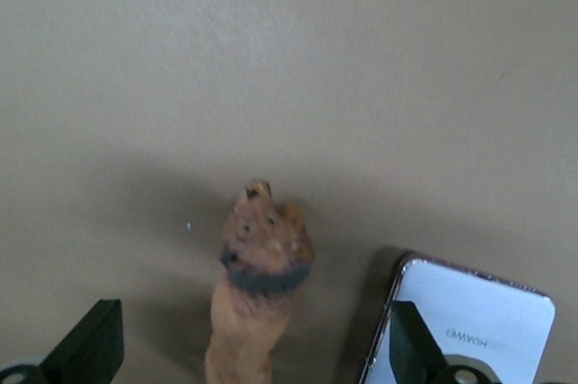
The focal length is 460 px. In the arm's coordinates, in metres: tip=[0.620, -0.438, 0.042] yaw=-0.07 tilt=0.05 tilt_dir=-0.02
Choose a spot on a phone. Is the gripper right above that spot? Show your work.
Phone: pixel (482, 316)
Going straight down, the gripper lands at: (258, 300)
Offset right in the image ≈ 0.105 m
Offset up in the image ≈ -0.028 m
Image right, in the arm's axes = (cos(yaw), sin(yaw)) = (cos(-0.07), sin(-0.07)) = (0.998, -0.070)
Image up, in the arm's axes = (-sin(yaw), cos(yaw)) = (0.070, 0.998)
Move = offset right * image right + offset up * image up = 0.105 * (0.998, -0.070) + (-0.028) * (0.070, 0.998) = (0.103, -0.035) m
Target = tip + move = (0.620, -0.438) + (0.103, -0.035) = (0.723, -0.473) m
Length of the move = sqrt(0.103^2 + (-0.035)^2) = 0.109 m
Lined up (within 0.02 m)? 0.109 >= 0.02, so no
